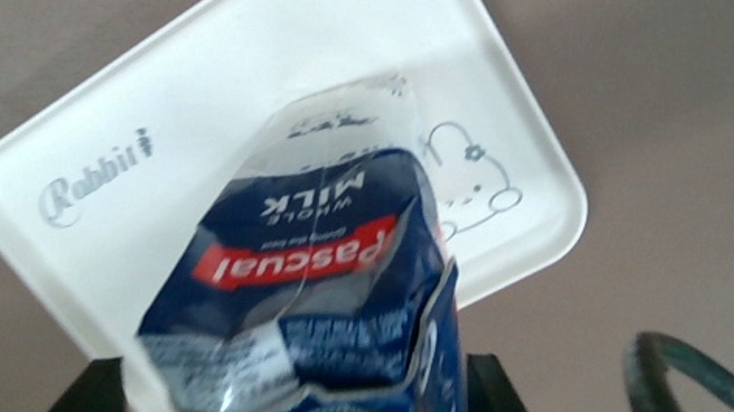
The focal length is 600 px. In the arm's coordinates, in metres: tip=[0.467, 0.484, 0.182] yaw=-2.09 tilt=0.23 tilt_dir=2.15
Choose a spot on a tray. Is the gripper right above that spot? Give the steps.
Tray: at (237, 67)
Going straight down, the gripper lands at: (295, 367)
Gap right in the image ≈ -0.055 m
Gap up in the image ≈ 0.050 m
Image right, in the arm's axes = (cos(yaw), sin(yaw)) = (cos(-2.09), sin(-2.09)) = (-0.496, -0.868)
Image up, in the arm's axes = (-sin(yaw), cos(yaw)) = (0.868, -0.496)
Move = gap right × image right + gap up × image up = -0.055 × (-0.496, -0.868) + 0.050 × (0.868, -0.496) = (0.071, 0.023) m
New position = tip + move = (0.467, 0.484) + (0.071, 0.023) = (0.538, 0.507) m
Length of the move = √(0.071² + 0.023²) = 0.075 m
Lined up (within 0.02 m)? 0.075 ≥ 0.02, so no
